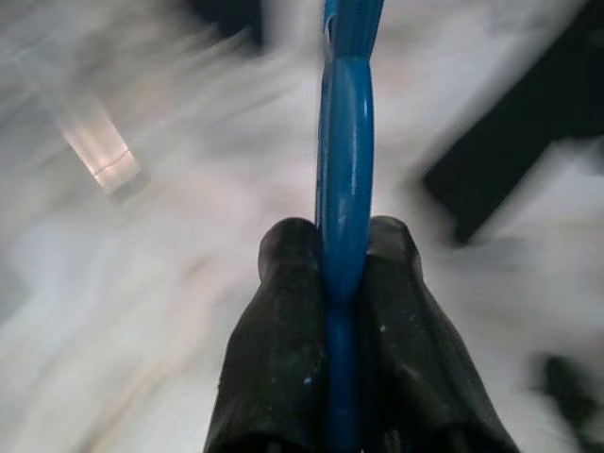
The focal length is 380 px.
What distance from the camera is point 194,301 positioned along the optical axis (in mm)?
782

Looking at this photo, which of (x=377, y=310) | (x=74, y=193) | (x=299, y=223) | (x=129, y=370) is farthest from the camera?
(x=74, y=193)

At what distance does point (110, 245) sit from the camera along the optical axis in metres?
0.839

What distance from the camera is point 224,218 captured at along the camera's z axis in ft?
2.760

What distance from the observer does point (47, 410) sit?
74.3cm

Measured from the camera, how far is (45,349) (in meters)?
0.777

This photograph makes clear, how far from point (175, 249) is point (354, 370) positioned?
81.3 cm

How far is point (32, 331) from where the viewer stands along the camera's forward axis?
2.594ft

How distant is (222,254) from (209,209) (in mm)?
111

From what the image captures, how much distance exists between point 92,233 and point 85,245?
31 mm

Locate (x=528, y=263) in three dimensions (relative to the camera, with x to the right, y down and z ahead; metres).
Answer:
(0.477, 0.073, 0.812)

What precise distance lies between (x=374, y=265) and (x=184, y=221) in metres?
0.825

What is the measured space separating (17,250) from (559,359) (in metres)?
1.193

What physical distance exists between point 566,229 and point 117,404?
997mm

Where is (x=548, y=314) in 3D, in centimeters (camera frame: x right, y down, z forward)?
(50.5, 17.7, 78.9)

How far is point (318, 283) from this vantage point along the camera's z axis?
0.071 m

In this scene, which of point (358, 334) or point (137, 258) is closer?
point (358, 334)

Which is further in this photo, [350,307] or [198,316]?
[198,316]

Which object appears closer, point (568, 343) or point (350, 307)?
point (350, 307)

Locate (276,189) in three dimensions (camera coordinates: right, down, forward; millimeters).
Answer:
(-66, -91, 853)

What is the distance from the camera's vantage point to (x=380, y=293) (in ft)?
0.215

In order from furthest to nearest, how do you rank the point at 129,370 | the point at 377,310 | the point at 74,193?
the point at 74,193 → the point at 129,370 → the point at 377,310

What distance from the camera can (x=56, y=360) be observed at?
0.768 m
